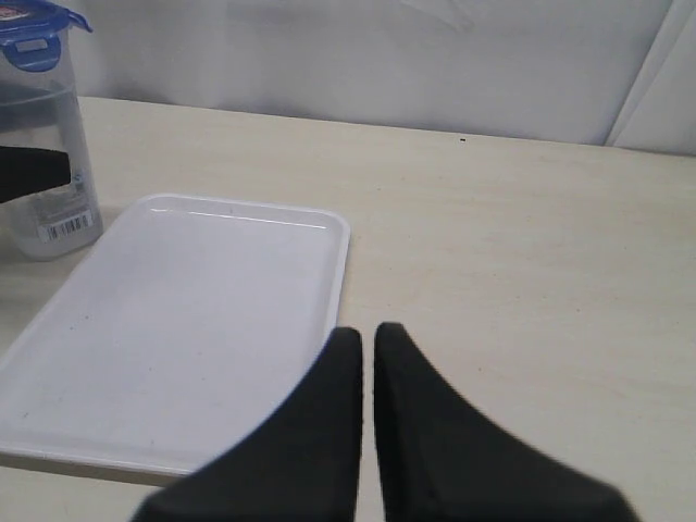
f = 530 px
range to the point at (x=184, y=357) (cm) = 35
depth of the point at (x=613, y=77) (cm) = 62
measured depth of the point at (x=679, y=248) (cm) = 51
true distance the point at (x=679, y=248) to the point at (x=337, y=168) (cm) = 34
